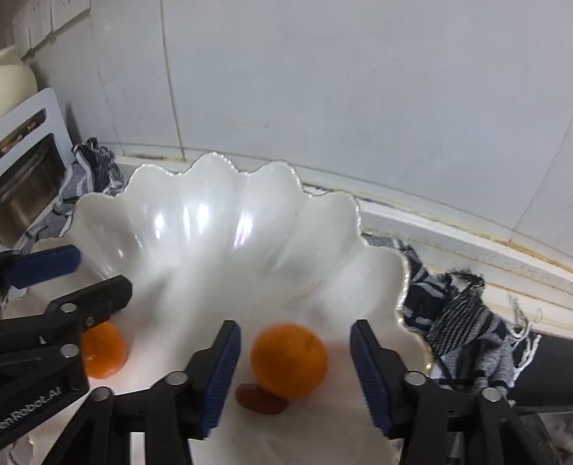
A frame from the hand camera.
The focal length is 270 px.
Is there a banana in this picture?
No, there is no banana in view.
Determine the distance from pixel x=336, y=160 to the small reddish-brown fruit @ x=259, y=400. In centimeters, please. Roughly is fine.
19
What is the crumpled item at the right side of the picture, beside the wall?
It is a black and white patterned cloth with a fringed edge.
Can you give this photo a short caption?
Robot gripper reaching into a scalloped bowl
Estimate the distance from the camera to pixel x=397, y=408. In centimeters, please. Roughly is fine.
6
